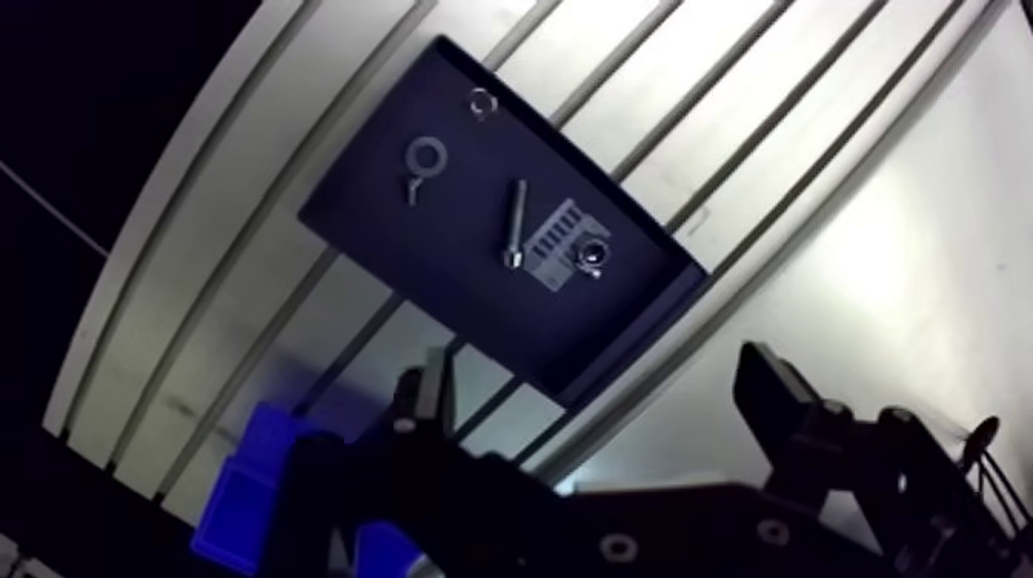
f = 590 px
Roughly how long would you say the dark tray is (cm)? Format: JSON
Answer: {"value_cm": 21}
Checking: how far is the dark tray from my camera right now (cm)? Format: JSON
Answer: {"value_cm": 38}
